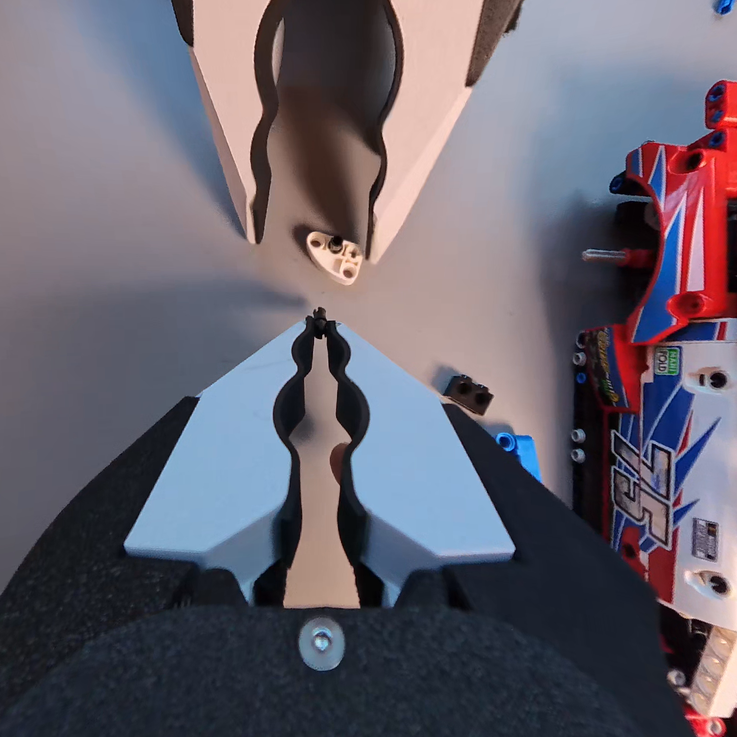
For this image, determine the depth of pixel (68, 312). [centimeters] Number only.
14.7

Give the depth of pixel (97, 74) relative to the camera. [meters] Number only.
0.150

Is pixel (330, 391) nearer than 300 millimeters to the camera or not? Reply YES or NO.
YES.

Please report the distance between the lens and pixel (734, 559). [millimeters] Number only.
140

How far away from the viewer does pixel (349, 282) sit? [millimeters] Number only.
165

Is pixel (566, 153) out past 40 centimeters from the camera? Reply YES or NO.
NO.

